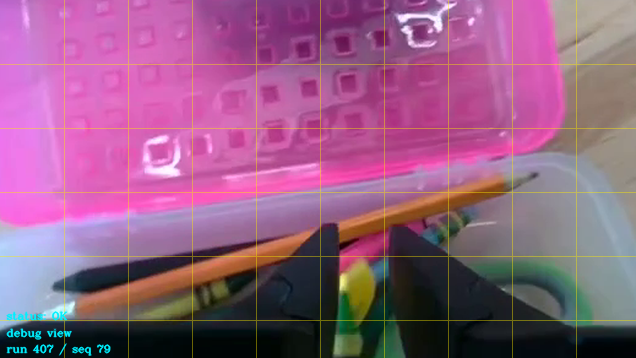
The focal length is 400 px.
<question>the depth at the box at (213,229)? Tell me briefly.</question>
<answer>6.0 inches or so.</answer>
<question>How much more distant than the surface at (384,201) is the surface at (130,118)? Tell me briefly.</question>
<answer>Estimated 0.8 inches.</answer>
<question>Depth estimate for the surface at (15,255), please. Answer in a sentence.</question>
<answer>Its depth is about 6.3 inches.</answer>
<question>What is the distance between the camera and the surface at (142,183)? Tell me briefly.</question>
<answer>Estimated at 6.3 inches.</answer>
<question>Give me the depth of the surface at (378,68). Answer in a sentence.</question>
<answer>It's about 6.7 inches away.</answer>
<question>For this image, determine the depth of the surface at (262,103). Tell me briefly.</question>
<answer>6.6 inches, roughly.</answer>
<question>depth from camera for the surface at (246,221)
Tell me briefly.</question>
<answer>Looks like 5.9 inches.</answer>
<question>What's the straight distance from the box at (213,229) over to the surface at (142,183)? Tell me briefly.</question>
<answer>1.4 inches or so.</answer>
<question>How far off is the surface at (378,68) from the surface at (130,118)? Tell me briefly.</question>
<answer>roughly 4.1 inches</answer>
